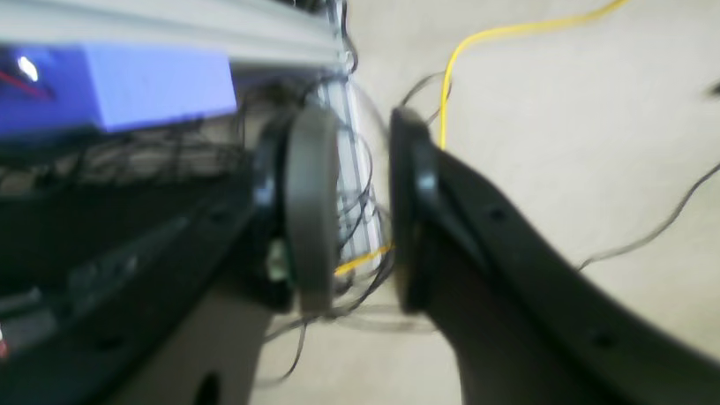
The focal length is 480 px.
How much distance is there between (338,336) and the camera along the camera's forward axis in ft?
3.135

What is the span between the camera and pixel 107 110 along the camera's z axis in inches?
8.38

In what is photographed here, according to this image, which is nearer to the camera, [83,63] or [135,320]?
[135,320]

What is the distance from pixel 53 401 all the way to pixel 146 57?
232 millimetres

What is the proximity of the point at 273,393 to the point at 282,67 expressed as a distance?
72.8cm

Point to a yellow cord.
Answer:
[543, 26]

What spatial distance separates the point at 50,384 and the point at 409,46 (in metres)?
0.794

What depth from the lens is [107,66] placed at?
21.6 cm

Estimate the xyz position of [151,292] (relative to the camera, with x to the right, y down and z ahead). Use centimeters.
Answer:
(-2.9, 1.2, 6.8)

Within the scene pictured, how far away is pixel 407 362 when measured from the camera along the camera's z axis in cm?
94.4

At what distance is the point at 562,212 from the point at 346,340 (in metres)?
0.464

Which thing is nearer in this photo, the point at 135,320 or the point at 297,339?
the point at 135,320

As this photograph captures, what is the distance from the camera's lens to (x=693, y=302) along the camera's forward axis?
2.683ft

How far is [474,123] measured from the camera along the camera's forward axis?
80.3cm

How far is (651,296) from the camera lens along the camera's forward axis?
0.827 metres

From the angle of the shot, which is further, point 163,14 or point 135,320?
point 163,14

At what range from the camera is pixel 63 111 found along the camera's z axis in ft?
0.690

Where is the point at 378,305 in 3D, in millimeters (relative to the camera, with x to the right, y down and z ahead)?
(33, 192, 923)
